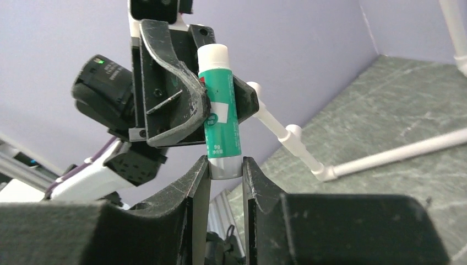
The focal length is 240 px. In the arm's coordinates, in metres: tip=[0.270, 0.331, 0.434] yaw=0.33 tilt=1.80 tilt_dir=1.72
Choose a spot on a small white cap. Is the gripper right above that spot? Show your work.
Small white cap: pixel (213, 52)
Spot straight below the gripper: (228, 161)
Offset right in the picture ~ 0.033 m (measured parallel to the ground, though from here the point appears left of the landing spot)
Offset up in the picture ~ 0.020 m
Picture right, in the arm's axes = (cos(yaw), sin(yaw)) = (cos(0.33), sin(0.33)) = (0.946, 0.324)
Picture up, in the arm's axes = (-sin(yaw), cos(yaw)) = (-0.324, 0.946)
Move = offset right * picture right + offset up * picture up = 0.033 * (0.946, 0.324) + 0.020 * (-0.324, 0.946) = (0.025, 0.030) m
Target = tip + move = (0.270, 0.331) + (0.025, 0.030) = (0.295, 0.361) m
Length of the move = sqrt(0.025**2 + 0.030**2) = 0.039 m
Lined up (within 0.02 m)? 0.039 >= 0.02, so no
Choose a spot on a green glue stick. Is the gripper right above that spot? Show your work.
Green glue stick: pixel (221, 123)
Spot straight below the gripper: (228, 161)
Offset right in the picture ~ 0.016 m (measured parallel to the ground, though from here the point appears left of the landing spot)
Offset up in the picture ~ -0.005 m (measured parallel to the ground, though from here the point appears above the landing spot)
Picture right, in the arm's axes = (cos(yaw), sin(yaw)) = (cos(0.33), sin(0.33)) = (0.946, 0.324)
Picture up, in the arm's axes = (-sin(yaw), cos(yaw)) = (-0.324, 0.946)
Move = offset right * picture right + offset up * picture up = 0.016 * (0.946, 0.324) + (-0.005) * (-0.324, 0.946) = (0.017, 0.000) m
Target = tip + move = (0.270, 0.331) + (0.017, 0.000) = (0.287, 0.331) m
Length of the move = sqrt(0.017**2 + 0.000**2) = 0.017 m
Lined up (within 0.02 m)? 0.017 < 0.02, so yes
